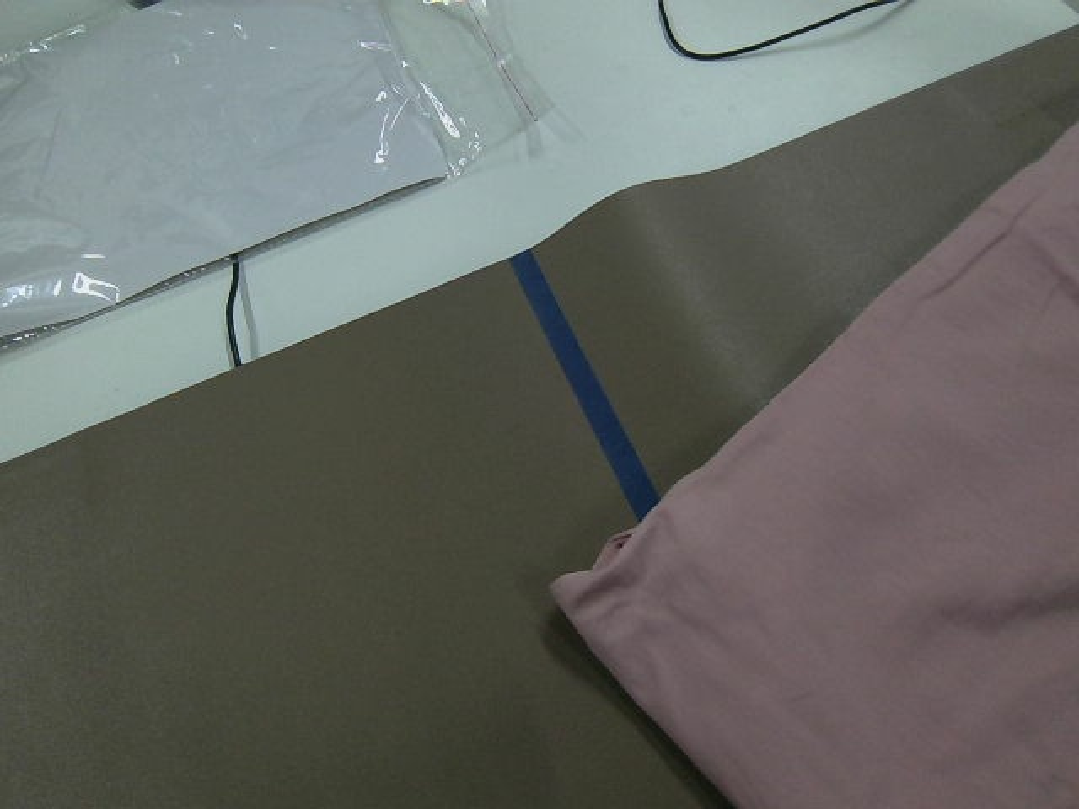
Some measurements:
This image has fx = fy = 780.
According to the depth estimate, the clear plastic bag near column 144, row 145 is 54.7 cm from the camera.
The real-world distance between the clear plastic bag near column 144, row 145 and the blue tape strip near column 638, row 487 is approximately 46.5 cm.
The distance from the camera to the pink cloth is 24.4 cm.
